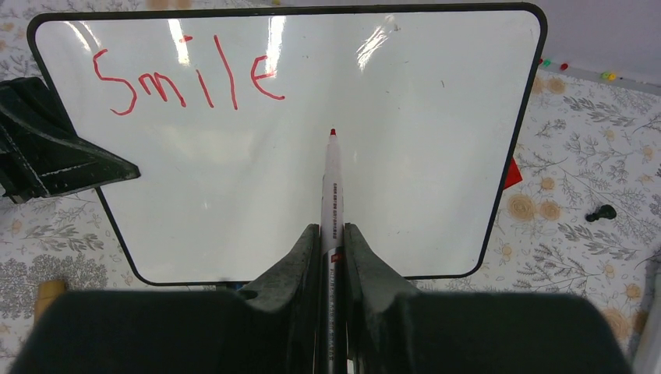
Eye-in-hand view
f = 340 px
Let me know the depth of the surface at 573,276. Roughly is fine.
444 millimeters

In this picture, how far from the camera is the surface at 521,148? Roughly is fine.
491 millimeters

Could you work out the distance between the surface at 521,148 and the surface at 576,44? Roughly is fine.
178 millimeters

